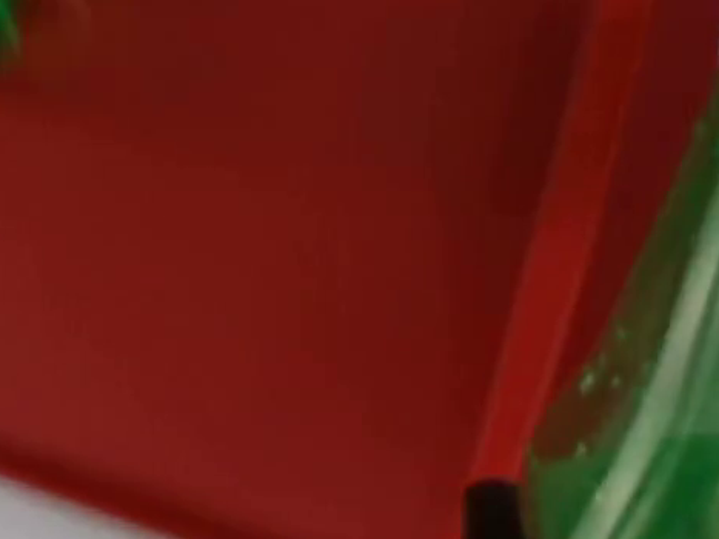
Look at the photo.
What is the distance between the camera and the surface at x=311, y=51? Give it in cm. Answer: Depth: 30.7 centimetres.
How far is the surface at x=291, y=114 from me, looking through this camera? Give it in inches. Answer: 12.0 inches from the camera.
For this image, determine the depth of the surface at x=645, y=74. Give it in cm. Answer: Approximately 29.1 centimetres.
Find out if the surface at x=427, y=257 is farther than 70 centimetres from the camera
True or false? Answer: false
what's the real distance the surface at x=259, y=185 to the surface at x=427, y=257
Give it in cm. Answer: Best guess: 5.9 centimetres.
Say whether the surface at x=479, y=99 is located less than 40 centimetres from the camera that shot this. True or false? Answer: true
